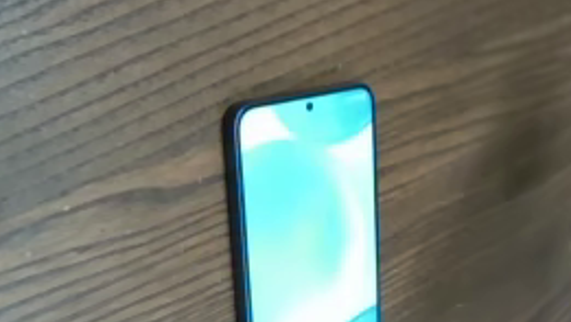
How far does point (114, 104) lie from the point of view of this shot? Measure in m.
About 0.238 metres
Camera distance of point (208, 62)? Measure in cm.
About 26.3 centimetres
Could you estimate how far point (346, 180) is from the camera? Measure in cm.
About 30.6 centimetres
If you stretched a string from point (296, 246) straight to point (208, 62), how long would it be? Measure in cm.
About 8.4 centimetres
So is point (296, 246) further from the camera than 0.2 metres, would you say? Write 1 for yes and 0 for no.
1
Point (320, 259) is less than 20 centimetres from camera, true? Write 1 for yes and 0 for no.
0
